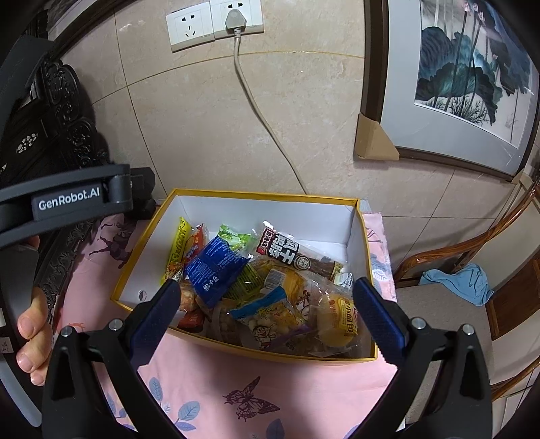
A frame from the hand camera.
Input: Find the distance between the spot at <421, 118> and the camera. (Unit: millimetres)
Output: Close to 280 millimetres.
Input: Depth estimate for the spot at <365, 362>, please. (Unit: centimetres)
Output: I'd estimate 22.9 centimetres.
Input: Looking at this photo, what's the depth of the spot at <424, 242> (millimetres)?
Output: The spot at <424, 242> sits about 598 millimetres away.
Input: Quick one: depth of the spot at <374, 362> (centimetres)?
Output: Roughly 22.6 centimetres from the viewpoint.
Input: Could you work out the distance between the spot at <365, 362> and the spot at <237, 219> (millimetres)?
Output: Estimated: 322 millimetres.
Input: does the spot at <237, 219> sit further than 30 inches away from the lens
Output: no
